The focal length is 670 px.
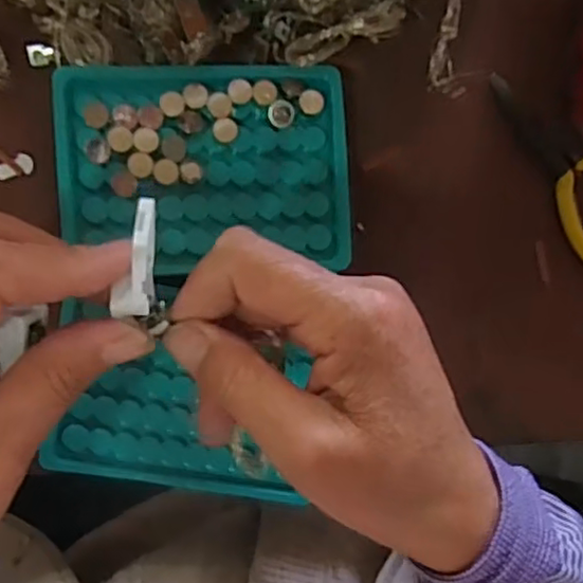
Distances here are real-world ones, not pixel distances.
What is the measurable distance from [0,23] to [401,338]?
0.845 feet

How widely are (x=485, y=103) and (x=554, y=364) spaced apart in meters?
0.141

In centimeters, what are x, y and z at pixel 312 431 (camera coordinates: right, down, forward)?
(0.6, 4.3, 19.7)

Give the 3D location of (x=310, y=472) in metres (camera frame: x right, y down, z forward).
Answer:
(0.006, 0.055, 0.195)

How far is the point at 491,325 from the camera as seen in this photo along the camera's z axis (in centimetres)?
36.6

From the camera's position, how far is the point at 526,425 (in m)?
0.361

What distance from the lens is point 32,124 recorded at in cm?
33.8

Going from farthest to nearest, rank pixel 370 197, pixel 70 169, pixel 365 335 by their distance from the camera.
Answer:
pixel 370 197, pixel 70 169, pixel 365 335

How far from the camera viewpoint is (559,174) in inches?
14.54

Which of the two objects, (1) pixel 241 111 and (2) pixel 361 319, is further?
(1) pixel 241 111

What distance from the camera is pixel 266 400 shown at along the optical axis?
0.670 ft

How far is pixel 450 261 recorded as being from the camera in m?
0.364

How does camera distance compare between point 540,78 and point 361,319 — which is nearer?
point 361,319

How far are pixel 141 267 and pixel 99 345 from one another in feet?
0.112

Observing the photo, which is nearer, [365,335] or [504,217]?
[365,335]

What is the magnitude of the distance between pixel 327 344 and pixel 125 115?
0.176 metres

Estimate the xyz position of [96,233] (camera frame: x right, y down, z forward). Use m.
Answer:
(-0.089, -0.024, 0.312)

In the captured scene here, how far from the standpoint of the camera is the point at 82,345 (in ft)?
0.681

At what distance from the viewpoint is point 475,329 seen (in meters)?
0.365

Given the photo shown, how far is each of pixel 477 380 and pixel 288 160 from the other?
5.99 inches

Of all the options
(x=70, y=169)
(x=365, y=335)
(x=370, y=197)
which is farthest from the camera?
(x=370, y=197)

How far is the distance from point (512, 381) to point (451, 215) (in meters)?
0.094

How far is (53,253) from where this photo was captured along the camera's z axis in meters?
0.201
